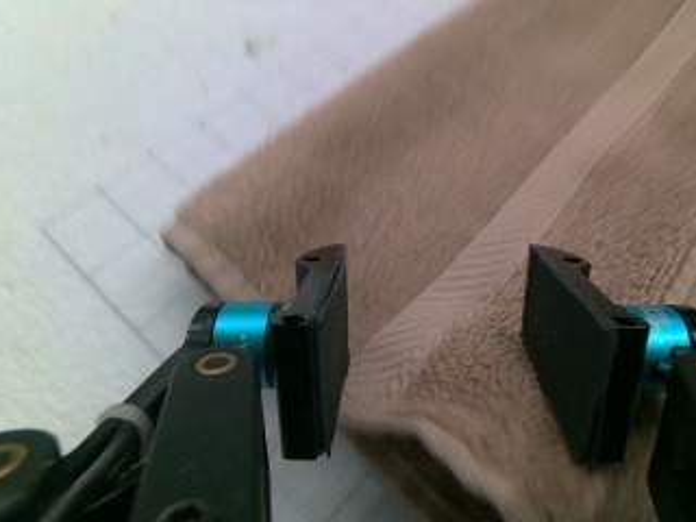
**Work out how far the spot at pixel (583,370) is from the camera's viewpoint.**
7.5 centimetres

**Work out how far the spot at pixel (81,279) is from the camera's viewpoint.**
14.0 centimetres

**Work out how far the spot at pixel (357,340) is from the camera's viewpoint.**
11.4 centimetres

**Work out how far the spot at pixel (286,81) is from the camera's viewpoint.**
17.9 centimetres

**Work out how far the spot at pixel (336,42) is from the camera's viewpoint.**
19.0 centimetres

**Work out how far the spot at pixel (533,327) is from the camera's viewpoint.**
9.9 centimetres

